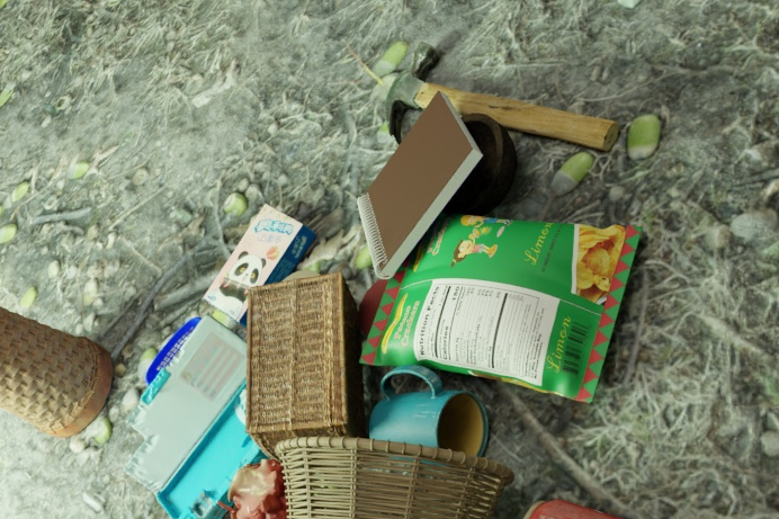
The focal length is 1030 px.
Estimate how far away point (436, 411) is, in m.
1.03
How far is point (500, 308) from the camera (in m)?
1.02
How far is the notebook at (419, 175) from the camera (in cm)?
116.8
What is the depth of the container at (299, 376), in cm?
115.3
